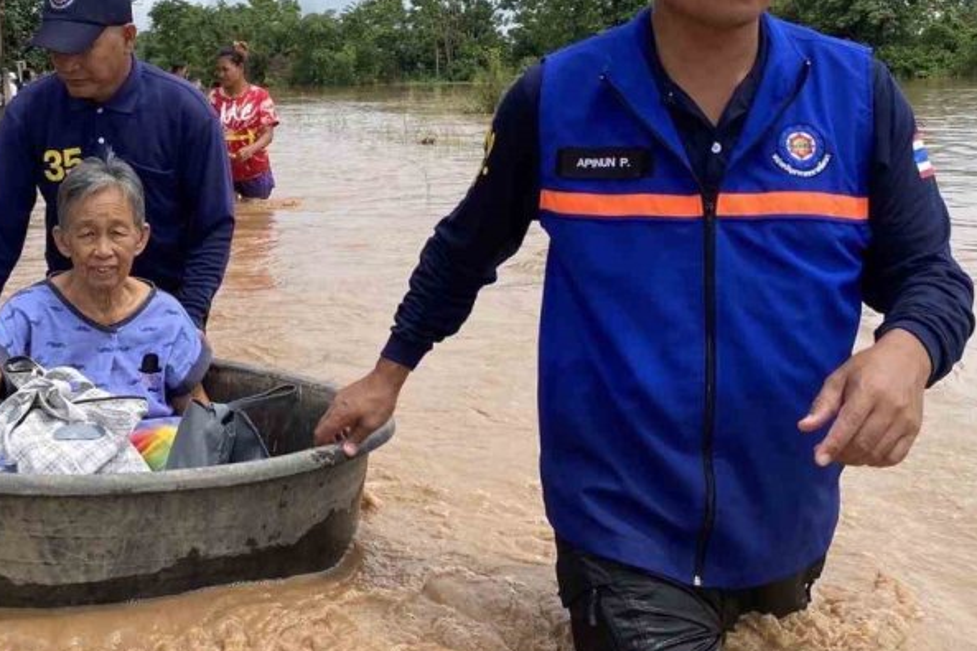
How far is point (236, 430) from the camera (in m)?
3.66
